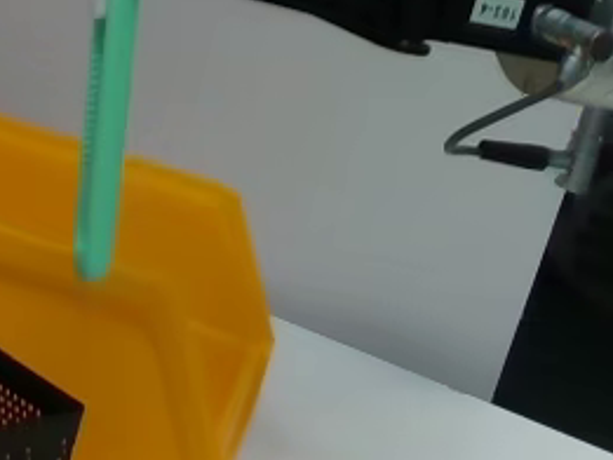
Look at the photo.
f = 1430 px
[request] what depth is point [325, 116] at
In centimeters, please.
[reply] 83.2 centimeters, roughly.
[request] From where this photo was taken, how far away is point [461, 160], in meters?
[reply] It's roughly 0.823 meters from the lens.
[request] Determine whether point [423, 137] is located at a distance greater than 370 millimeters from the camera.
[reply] yes
